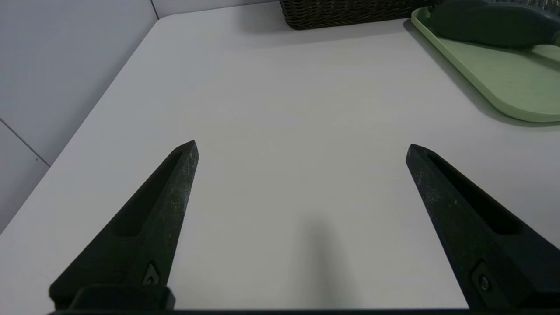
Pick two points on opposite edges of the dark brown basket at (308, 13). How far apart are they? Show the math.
Actual size ~ 19.1 cm
Edges: (284, 14), (410, 14)
Size in the image = 410 - 284 = 126 px
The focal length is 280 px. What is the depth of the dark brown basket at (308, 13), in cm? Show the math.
Depth = focal length * actual size / size in the image = 280 * 19.1 / 126 = 42.4 cm
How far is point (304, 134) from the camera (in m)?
0.264
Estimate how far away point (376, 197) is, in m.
0.206
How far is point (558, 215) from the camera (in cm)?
18.0
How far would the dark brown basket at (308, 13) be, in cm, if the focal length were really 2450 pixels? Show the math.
Depth = focal length * actual size / size in the image = 2450 * 19.1 / 126 = 371.4 cm
